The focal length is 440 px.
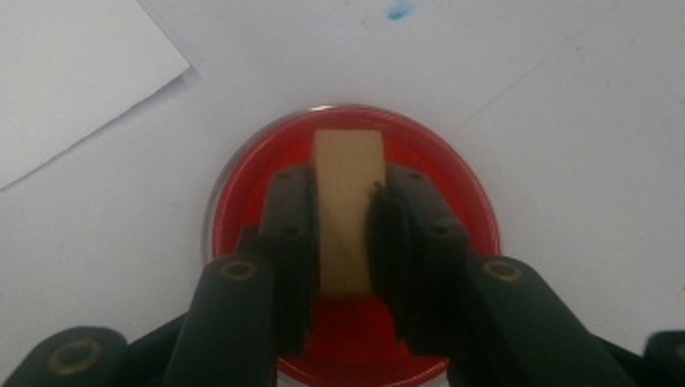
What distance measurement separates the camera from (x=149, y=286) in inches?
4.54

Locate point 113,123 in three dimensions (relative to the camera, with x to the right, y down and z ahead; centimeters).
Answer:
(-6.9, -2.1, 12.7)

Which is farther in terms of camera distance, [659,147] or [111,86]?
[659,147]

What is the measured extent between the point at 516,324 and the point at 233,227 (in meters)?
0.071

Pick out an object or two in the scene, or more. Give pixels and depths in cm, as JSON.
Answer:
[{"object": "small tan wooden stamp", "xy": [347, 198], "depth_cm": 9.7}, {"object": "paper", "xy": [9, 88], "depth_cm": 12.4}]

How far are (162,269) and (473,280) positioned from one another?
0.273 ft

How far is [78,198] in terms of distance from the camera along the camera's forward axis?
11.8cm

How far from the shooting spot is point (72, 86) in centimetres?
12.7

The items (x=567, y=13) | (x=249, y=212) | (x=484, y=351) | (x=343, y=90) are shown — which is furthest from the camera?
(x=567, y=13)

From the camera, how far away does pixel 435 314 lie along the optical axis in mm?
81

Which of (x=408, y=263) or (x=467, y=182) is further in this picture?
(x=467, y=182)

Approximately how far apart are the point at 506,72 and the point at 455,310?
11.1 centimetres

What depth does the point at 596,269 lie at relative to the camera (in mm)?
142

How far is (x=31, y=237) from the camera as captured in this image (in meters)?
0.113

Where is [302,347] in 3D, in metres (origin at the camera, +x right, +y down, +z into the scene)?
(-0.007, 0.028, 0.080)

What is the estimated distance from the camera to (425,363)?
0.108 meters

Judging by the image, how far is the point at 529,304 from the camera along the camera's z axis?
6.7 cm

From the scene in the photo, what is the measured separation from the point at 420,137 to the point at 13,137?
0.384 feet
